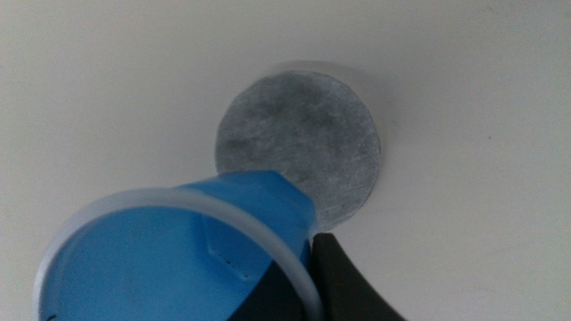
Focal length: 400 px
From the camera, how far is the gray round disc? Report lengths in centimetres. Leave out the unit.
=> 21
